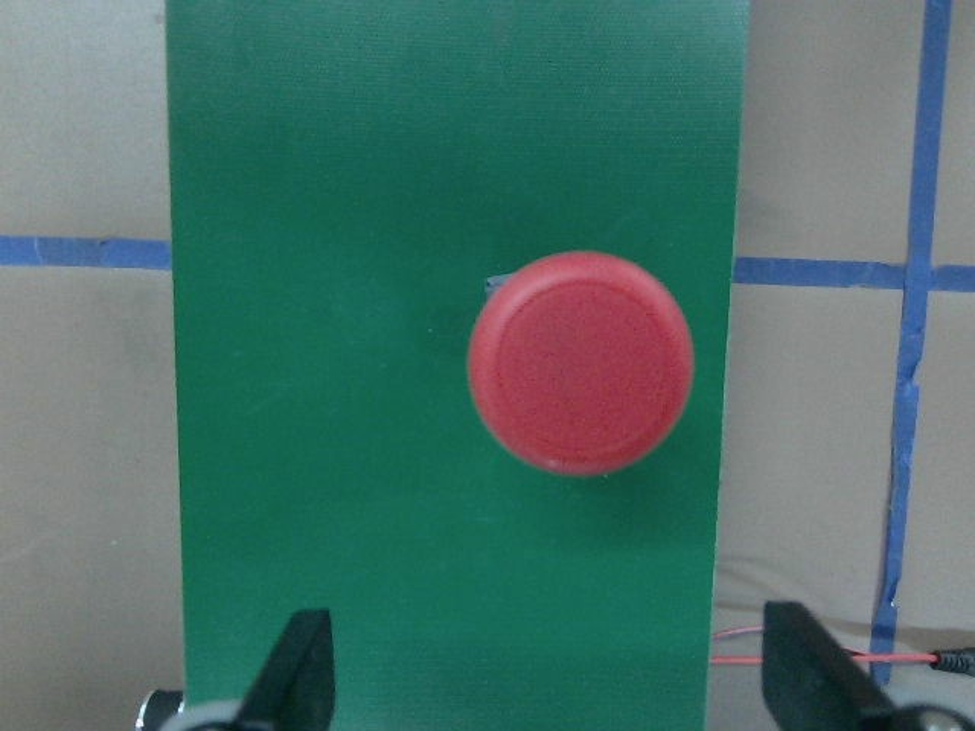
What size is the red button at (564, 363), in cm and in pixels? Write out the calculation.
Real size ≈ 5.1 cm
Opposite edges: (468, 363), (693, 363)
Apparent size = 693 - 468 = 225 px
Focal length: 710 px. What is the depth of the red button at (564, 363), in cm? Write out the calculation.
Distance from the camera = focal length × real size / apparent size = 710 × 5.1 / 225 = 16.1 cm
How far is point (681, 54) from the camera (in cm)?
18.5
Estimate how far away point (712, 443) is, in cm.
19.7
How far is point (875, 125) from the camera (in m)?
0.261
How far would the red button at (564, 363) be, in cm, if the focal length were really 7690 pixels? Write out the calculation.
Distance from the camera = focal length × real size / apparent size = 7690 × 5.1 / 225 = 174.3 cm
